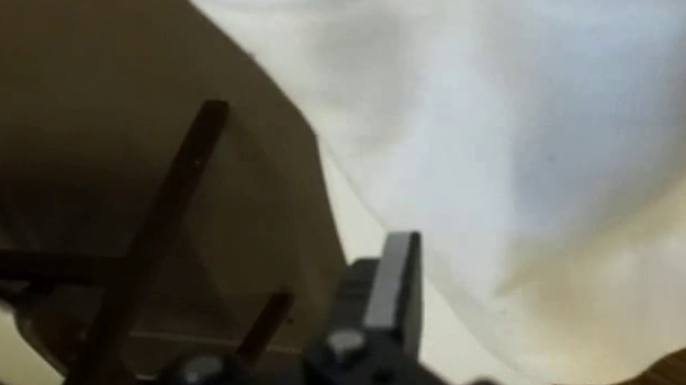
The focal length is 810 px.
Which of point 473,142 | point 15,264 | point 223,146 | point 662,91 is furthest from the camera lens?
point 223,146

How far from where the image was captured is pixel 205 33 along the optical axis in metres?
1.163

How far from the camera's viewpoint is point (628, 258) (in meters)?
0.197

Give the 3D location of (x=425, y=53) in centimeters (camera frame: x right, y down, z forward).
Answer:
(1.8, -3.0, 17.3)

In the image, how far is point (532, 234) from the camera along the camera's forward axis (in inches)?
7.15

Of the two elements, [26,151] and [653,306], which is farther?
[26,151]

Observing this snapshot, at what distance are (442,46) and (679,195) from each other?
0.069m

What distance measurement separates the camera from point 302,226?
4.496 ft

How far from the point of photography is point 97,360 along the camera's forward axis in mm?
978

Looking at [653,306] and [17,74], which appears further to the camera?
[17,74]

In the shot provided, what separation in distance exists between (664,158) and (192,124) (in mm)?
1088

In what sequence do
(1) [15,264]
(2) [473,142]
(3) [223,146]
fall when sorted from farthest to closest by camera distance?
(3) [223,146], (1) [15,264], (2) [473,142]

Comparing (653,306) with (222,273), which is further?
(222,273)

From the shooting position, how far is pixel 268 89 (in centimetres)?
119.3

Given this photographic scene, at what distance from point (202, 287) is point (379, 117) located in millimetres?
1420

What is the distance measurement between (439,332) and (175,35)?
973mm

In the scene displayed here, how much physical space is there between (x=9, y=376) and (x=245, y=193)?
41.7 cm

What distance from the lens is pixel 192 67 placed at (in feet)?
3.986

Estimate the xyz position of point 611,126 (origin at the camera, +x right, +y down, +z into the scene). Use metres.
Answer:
(0.055, -0.013, 0.158)

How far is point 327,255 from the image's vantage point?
1397mm

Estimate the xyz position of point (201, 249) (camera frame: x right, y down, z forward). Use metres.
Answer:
(-0.243, 0.100, 1.498)

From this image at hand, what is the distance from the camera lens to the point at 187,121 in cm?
129.1

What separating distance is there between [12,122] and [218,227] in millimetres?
363
